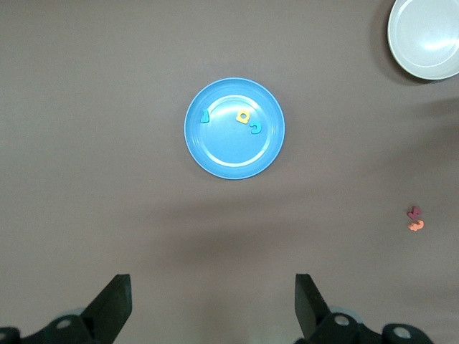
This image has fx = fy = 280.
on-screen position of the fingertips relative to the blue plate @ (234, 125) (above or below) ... Below.
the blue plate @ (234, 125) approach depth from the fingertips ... 16 inches.
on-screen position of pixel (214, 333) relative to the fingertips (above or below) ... Below.
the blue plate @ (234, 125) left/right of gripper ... Right.
